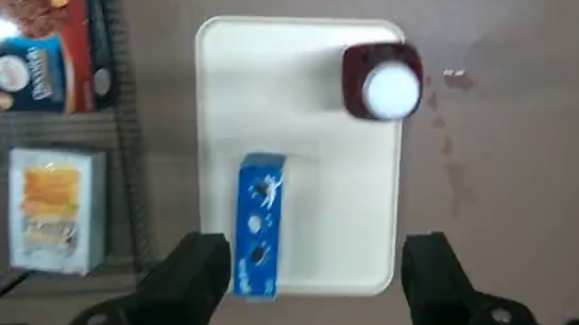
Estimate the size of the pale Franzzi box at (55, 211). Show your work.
Actual size ≈ 16.1 cm
Opposite edges: (55, 270), (57, 147)
Size in pixels = √((57 - 55)² + (270 - 147)²) = 123 px
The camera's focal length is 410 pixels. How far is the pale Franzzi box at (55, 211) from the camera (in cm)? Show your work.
Depth = focal length · actual size / size in pixels = 410 · 16.1 / 123 = 53.7 cm
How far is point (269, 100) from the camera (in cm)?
54.3
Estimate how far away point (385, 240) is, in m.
0.580
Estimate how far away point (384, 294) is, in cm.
59.6
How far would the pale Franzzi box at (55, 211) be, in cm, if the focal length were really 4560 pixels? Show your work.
Depth = focal length · actual size / size in pixels = 4560 · 16.1 / 123 = 596.9 cm
